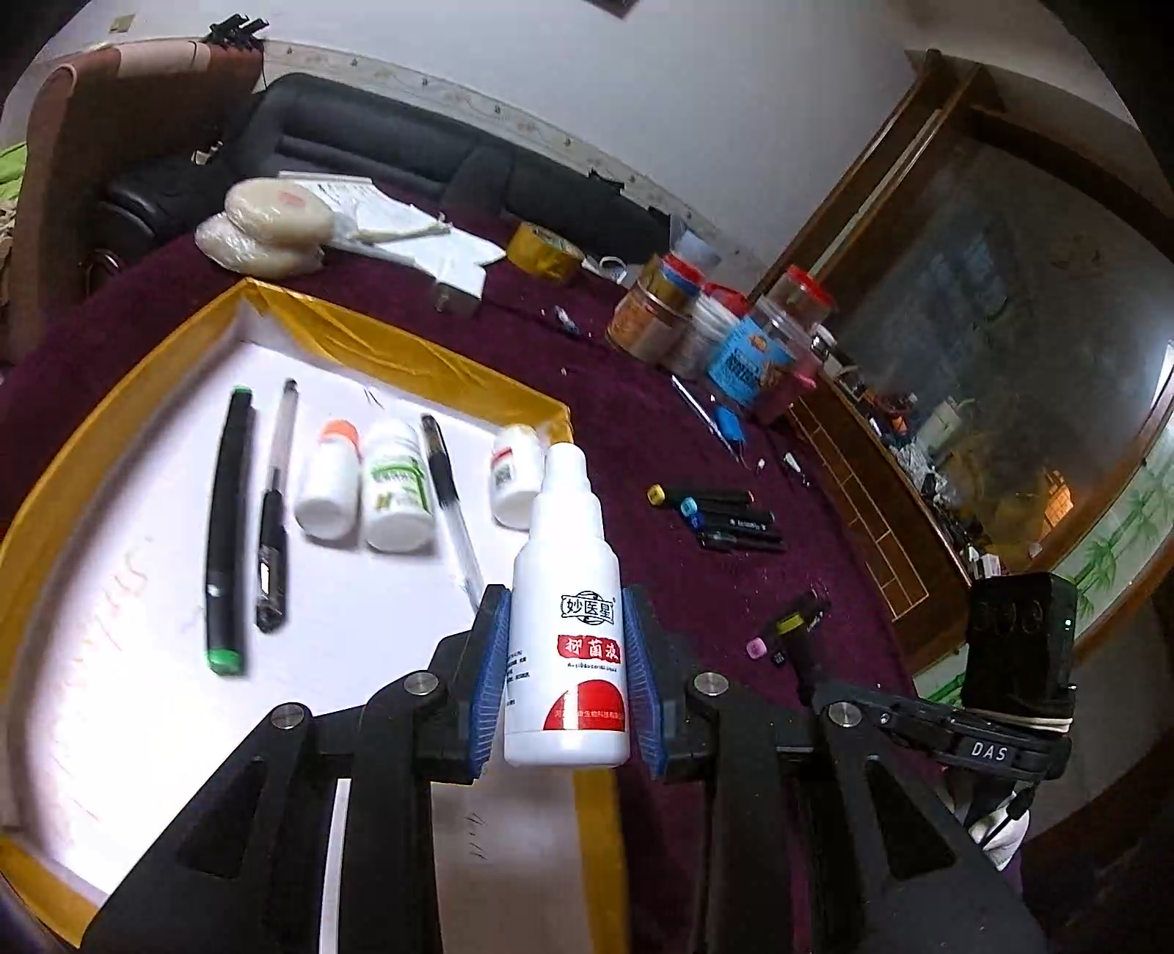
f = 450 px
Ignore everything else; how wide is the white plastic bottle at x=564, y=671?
~2.8 centimeters.
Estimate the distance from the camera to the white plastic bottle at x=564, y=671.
~9.6 centimeters.
